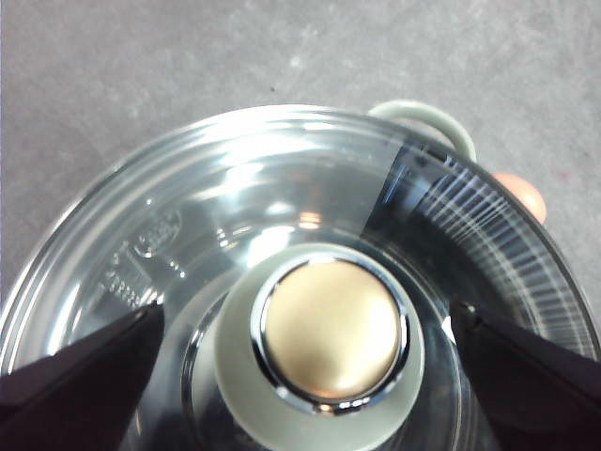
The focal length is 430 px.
[request] If you stretched a string from the spot at (7,209) straight to the spot at (557,19), how long would it be? A rough figure will do.
[reply] 0.58m
[request] From this vantage point, how far off is the spot at (301,19)? A rough figure will do.
[reply] 0.45m
[request] What is the Euclidean distance between the spot at (301,19) and the spot at (551,307)? A rough figure will do.
[reply] 0.37m
[request] So is the spot at (557,19) further from the camera than 0.7m, would you say? (Y/N)
[reply] N
[request] Quick sanity check: the spot at (461,151) more than 0.4m out from the camera? (Y/N)
[reply] N
